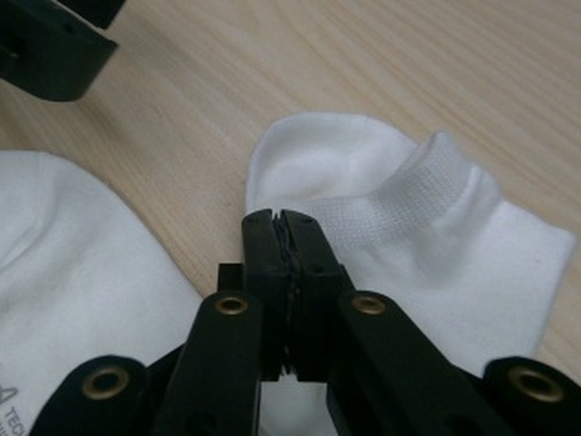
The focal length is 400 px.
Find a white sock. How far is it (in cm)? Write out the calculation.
Location: (438, 246)
Edges: (278, 122), (545, 319)
Apparent size = √((545 − 278)² + (319 − 122)²) = 332 px
Real size ≈ 8.4 cm
Depth = focal length × real size ÷ apparent size = 400 × 8.4 ÷ 332 = 10.1 cm
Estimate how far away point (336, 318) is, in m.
0.067
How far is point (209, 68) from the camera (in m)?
0.163
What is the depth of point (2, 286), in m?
0.125
